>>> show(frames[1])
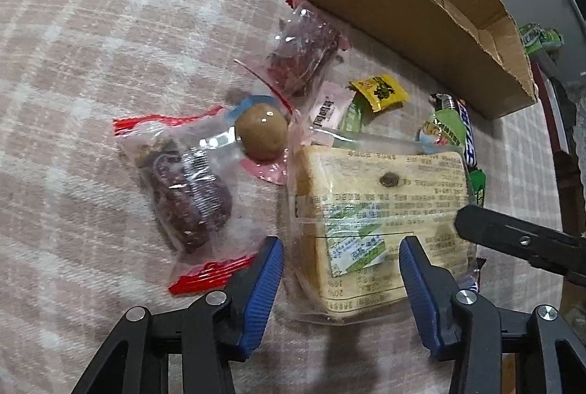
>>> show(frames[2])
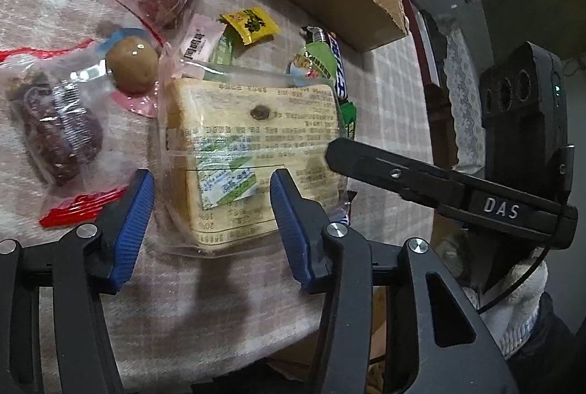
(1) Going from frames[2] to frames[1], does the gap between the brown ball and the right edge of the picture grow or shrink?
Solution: shrink
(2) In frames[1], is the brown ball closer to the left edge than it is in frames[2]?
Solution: no
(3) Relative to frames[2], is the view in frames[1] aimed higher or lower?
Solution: higher
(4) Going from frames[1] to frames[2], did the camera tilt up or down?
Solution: down
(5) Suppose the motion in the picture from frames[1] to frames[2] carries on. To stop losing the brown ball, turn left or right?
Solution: left
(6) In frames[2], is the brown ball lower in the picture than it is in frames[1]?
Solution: no
